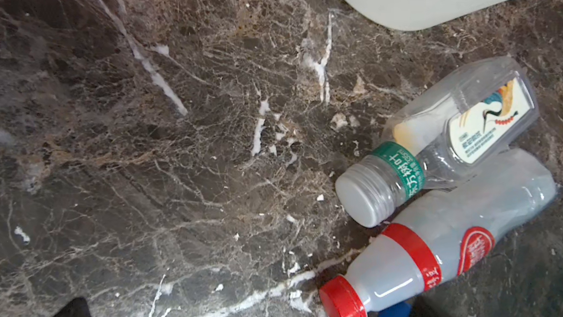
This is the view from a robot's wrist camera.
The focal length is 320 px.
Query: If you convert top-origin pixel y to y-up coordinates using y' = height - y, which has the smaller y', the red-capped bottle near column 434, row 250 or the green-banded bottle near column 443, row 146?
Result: the red-capped bottle
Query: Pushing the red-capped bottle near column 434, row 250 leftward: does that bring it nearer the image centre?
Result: yes
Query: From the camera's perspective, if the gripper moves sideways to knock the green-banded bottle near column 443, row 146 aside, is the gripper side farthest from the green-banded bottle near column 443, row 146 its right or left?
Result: left
